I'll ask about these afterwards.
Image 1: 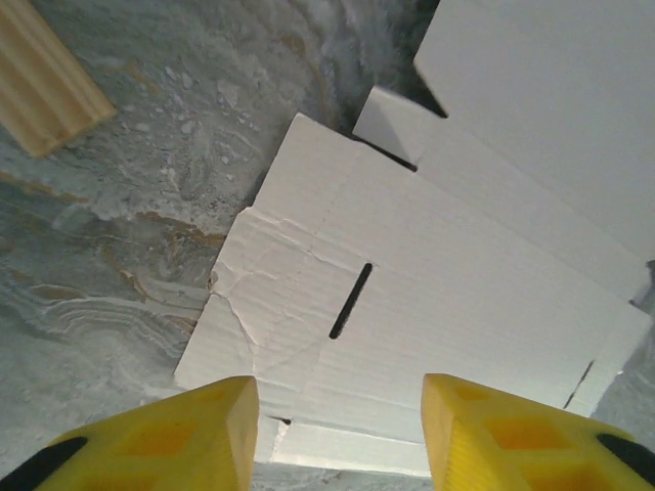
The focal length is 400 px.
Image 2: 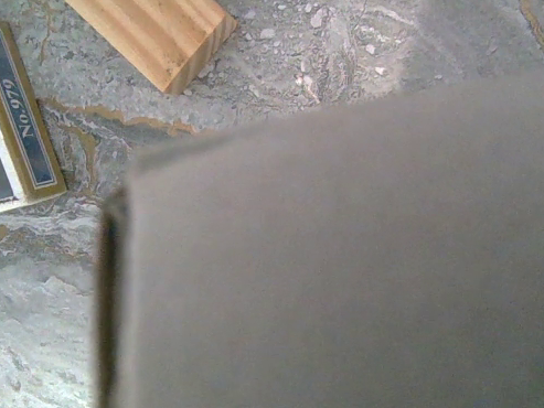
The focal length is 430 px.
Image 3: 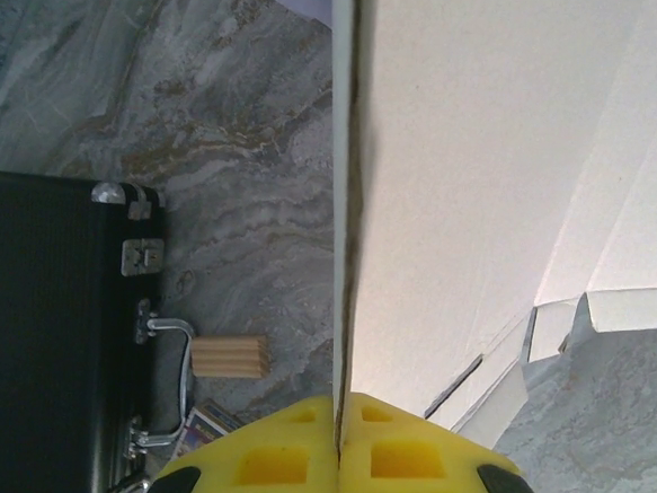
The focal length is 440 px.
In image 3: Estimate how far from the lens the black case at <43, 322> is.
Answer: 32.3 centimeters.
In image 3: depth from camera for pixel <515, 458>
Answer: 27.7 centimeters, roughly.
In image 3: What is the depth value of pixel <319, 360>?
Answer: The camera is 32.2 centimeters from pixel <319, 360>.
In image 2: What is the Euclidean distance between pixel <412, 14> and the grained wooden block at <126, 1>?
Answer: Looks like 8.2 centimeters.
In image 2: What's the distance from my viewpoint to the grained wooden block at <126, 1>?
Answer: Close to 12.4 centimeters.
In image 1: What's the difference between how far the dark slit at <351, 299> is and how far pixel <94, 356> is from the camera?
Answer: 3.2 centimeters farther.
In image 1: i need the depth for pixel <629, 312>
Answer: Roughly 27.0 centimeters from the viewpoint.
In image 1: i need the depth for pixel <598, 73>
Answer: About 22.4 centimeters from the camera.
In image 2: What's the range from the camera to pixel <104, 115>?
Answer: 14.8 centimeters, roughly.
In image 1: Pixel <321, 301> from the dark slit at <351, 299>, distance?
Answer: Close to 1.4 centimeters.
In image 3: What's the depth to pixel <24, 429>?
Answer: The camera is 33.5 centimeters from pixel <24, 429>.
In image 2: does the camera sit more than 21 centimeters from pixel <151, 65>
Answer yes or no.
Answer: no
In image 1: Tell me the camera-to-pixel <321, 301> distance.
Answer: The camera is 18.8 centimeters from pixel <321, 301>.
